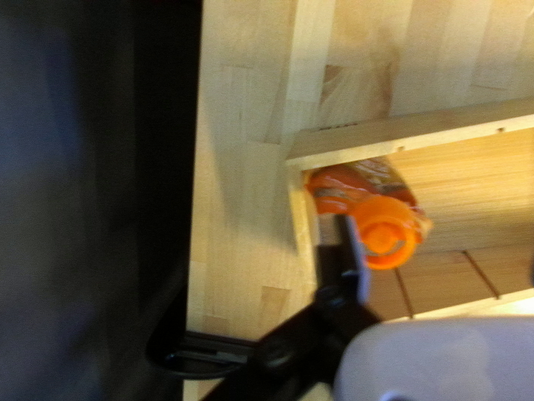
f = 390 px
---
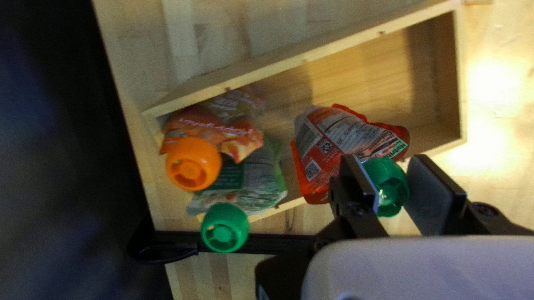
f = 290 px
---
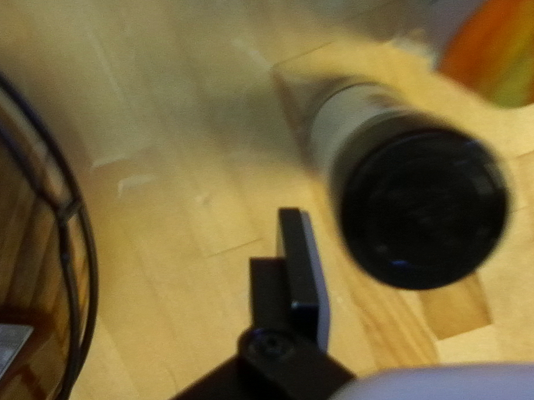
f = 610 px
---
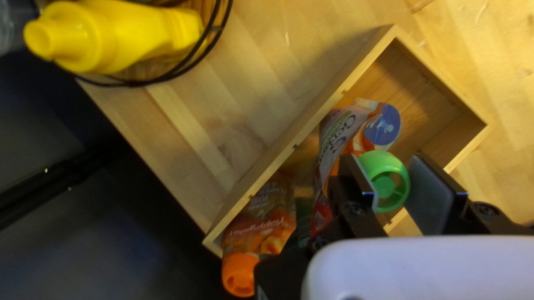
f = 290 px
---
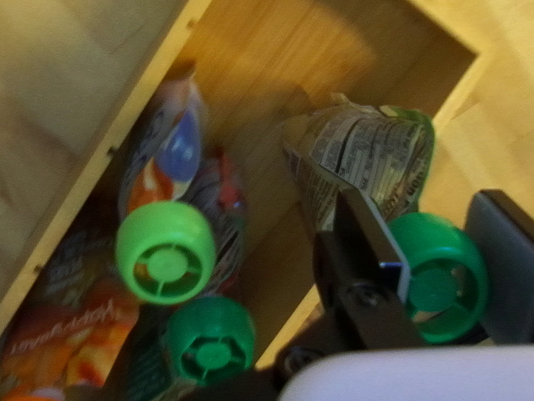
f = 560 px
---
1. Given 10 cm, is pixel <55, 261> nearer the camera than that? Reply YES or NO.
NO
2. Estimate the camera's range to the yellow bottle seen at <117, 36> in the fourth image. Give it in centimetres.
~18.5 cm
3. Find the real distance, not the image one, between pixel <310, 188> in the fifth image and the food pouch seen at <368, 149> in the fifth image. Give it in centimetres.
~3.9 cm
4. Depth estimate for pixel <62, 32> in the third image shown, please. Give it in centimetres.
~24.3 cm
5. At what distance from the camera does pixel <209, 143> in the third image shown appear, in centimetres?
~26.1 cm
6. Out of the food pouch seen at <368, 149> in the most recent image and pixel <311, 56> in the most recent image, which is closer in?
The food pouch seen at <368, 149> in the most recent image
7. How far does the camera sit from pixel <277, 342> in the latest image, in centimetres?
~27.7 cm
